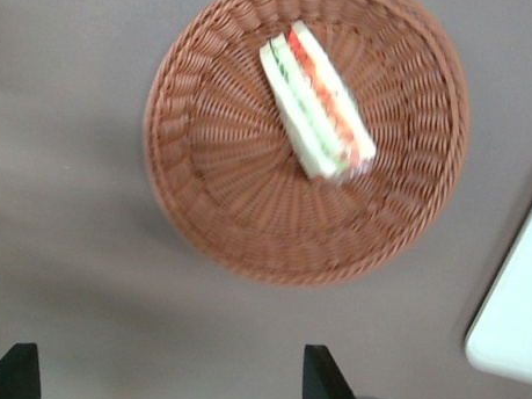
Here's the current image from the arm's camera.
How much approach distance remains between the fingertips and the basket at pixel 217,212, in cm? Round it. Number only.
31
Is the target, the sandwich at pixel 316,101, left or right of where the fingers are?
right
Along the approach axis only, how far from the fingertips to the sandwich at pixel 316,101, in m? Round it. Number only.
0.22
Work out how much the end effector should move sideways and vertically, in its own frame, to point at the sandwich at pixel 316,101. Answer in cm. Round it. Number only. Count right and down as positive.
10, -10
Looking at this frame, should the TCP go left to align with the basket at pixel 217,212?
no
